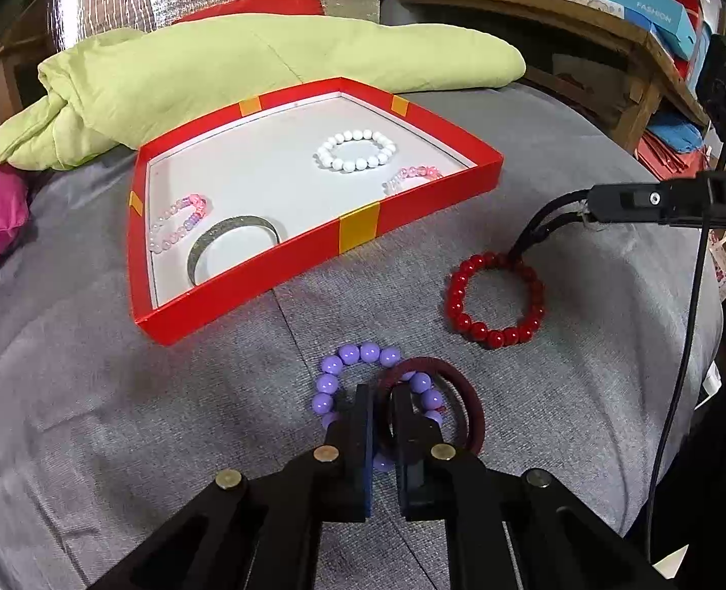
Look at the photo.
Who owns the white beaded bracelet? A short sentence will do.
I can't tell from the photo who owns the white beaded bracelet.
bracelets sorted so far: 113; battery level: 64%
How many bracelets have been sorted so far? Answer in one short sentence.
So far, 113 bracelets have been sorted.
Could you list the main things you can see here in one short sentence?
I can see several bracelets, a shallow box, a rolled-up cloth, grey fabric, a wooden piece of furniture and black gripper parts.
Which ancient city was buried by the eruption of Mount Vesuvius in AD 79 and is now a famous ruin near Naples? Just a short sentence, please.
That city was Pompeii.
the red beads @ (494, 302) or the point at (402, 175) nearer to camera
red beads @ (494, 302)
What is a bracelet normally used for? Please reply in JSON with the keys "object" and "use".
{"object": "bracelet", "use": "worn around the wrist as jewellery"}
